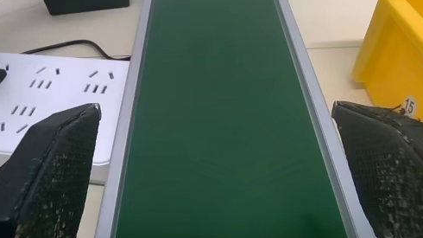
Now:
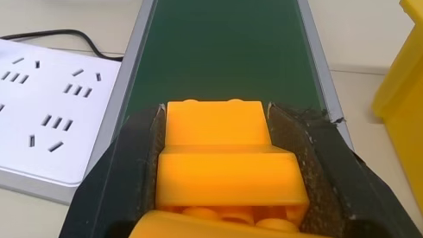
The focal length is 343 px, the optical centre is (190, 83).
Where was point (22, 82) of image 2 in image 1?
[46, 87]
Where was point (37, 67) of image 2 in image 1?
[57, 73]
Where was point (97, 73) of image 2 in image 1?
[110, 73]
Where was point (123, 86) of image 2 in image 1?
[135, 75]
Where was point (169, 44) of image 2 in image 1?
[169, 38]
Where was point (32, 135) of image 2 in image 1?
hidden
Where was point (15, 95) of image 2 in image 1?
[43, 98]
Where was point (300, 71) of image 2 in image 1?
[279, 47]
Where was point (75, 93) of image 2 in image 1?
[93, 91]
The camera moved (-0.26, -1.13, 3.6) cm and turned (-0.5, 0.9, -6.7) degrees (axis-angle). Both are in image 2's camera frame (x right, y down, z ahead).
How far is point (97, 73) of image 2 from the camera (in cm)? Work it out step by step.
Match in image 1: (110, 73)
Lens distortion: small
With the camera's turn undone = (110, 73) rotated by (0.5, -0.9, 6.7) degrees = (106, 60)
Shift in y = 60 - 73 = -13 px
Pixels from centre = 60 - 83 = -23 px
Depth = (focal length × move down - pixels from centre × move ahead) / shift = (343 × (-1.13) - (-23) × 3.6) / (-13) = (-387.59 - (-82.8)) / (-13) = -304.79 / (-13) = 23.4 cm
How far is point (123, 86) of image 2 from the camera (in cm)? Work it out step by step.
Match in image 1: (135, 75)
Lens distortion: small
With the camera's turn undone = (135, 75) rotated by (0.5, -0.9, 6.7) degrees = (131, 65)
Shift in y = 65 - 86 = -21 px
Pixels from centre = 65 - 83 = -18 px
Depth = (focal length × move down - pixels from centre × move ahead) / shift = (343 × (-1.13) - (-18) × 3.6) / (-21) = (-387.59 - (-64.8)) / (-21) = -322.79 / (-21) = 15.4 cm
